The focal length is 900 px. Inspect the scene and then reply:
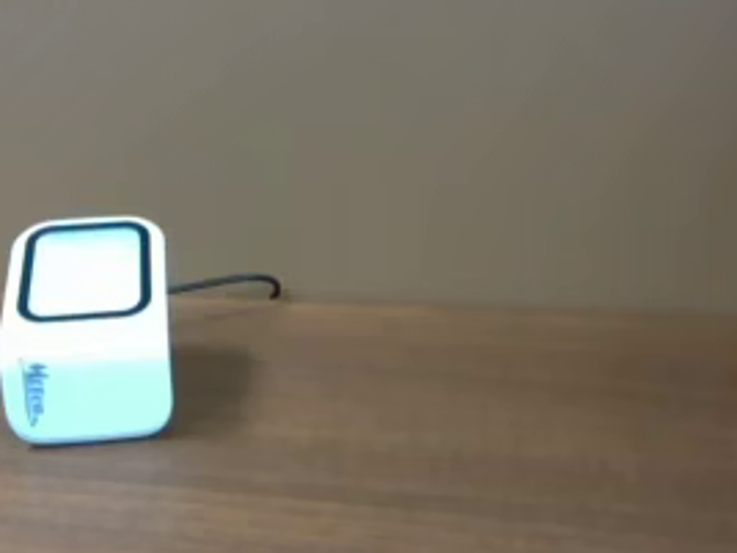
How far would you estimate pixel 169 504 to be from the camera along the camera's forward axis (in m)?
0.418

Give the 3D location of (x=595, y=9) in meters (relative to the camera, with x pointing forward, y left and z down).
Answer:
(0.555, -0.133, -0.158)

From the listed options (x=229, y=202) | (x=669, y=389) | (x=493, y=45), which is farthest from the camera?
(x=229, y=202)

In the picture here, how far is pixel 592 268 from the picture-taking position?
62.0 centimetres

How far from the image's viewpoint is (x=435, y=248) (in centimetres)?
62.3

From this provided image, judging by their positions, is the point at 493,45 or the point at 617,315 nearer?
the point at 493,45

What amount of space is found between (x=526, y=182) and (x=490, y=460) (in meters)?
0.213

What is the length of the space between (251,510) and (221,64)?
30.3 cm

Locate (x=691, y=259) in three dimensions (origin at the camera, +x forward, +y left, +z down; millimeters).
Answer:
(613, -212, -10)

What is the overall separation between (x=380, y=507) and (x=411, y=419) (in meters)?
0.083

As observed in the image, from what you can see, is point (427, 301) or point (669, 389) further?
point (427, 301)

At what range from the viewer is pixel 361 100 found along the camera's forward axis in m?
0.587

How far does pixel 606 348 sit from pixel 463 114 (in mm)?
174

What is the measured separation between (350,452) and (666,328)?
253mm

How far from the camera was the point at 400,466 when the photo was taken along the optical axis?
1.483ft

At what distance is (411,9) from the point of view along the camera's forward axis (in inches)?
22.14

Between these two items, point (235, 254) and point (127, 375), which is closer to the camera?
point (127, 375)

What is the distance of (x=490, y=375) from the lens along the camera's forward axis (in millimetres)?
544

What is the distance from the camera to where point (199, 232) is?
0.632 metres

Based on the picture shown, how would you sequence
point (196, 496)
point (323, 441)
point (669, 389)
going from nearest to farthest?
point (196, 496)
point (323, 441)
point (669, 389)

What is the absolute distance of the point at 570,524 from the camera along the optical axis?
0.413m

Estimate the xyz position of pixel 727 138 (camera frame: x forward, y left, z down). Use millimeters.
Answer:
(580, -220, -84)

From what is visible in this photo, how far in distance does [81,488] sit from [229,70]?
11.47 inches
